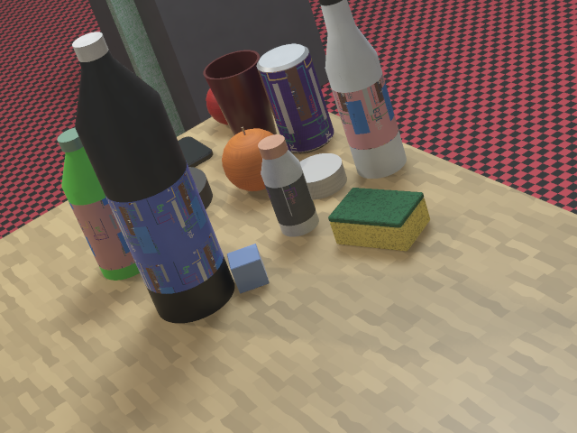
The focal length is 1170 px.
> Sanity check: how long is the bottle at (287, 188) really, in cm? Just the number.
12
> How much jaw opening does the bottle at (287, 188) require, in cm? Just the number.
4
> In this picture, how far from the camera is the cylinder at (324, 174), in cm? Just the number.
134
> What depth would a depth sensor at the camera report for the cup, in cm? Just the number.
145
